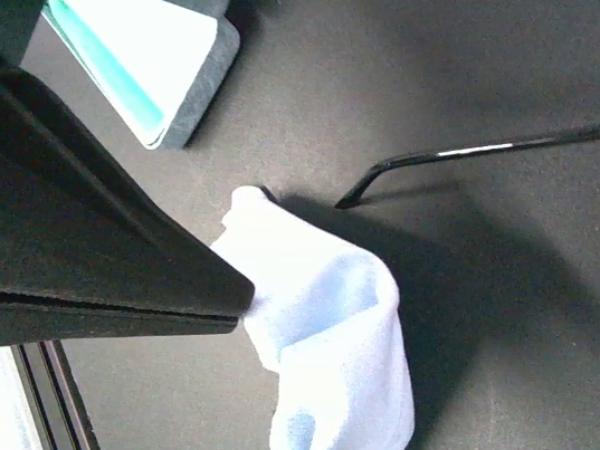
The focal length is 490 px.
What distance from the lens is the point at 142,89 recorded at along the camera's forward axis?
24.6cm

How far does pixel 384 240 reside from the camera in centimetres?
17.2

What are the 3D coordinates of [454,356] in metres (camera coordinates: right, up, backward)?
(0.051, -0.043, -0.158)

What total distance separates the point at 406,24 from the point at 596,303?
107mm

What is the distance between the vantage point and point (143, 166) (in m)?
0.254

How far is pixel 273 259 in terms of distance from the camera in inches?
5.73

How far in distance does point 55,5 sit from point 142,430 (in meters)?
0.253

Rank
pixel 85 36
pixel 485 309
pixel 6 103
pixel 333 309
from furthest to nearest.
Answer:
pixel 85 36
pixel 485 309
pixel 333 309
pixel 6 103

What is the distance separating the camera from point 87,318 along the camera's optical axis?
0.091m

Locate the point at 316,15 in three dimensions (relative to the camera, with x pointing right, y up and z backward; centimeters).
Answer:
(0.7, 8.2, -18.8)

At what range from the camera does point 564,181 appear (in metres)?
0.138

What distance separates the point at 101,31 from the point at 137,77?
0.046 meters

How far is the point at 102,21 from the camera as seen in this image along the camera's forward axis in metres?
0.269

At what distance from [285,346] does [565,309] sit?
0.082 meters

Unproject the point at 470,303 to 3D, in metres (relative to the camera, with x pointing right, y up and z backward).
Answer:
(0.055, -0.025, -0.155)

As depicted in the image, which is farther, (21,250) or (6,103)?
(6,103)

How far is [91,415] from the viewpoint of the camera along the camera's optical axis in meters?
0.289

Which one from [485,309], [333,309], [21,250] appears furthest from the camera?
[485,309]

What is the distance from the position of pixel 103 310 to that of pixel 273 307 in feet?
0.150

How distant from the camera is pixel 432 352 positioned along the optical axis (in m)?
0.163

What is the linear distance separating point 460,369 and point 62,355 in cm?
26.1

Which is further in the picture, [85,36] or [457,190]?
[85,36]

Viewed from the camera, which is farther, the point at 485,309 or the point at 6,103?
the point at 485,309
